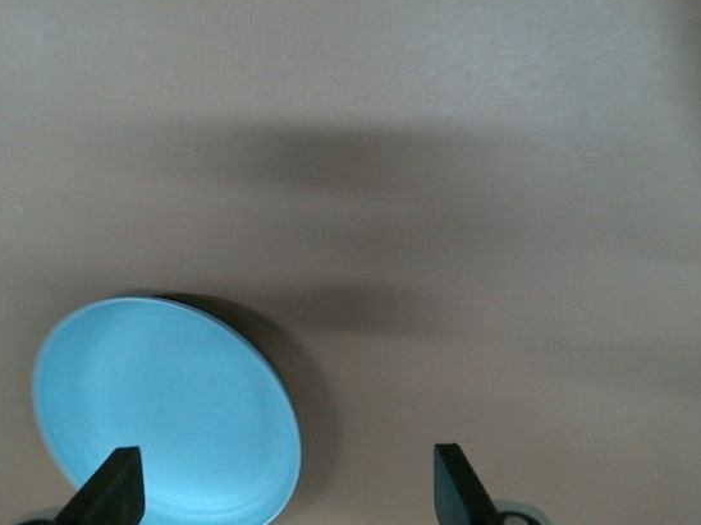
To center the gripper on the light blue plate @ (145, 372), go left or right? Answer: To line up with the light blue plate @ (145, 372), the gripper must shift left.
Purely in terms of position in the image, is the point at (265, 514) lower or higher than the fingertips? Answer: The point at (265, 514) is lower in the image.
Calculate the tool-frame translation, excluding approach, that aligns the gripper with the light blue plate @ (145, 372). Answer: To center the light blue plate @ (145, 372) on the tool axis, the gripper moves 4.6 in to the left and 1.4 in down.
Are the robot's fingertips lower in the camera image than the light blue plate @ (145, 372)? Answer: Yes.
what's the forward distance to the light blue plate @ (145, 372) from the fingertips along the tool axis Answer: Along the tool axis, the light blue plate @ (145, 372) sits beyond the tool tip by 7.6 in.
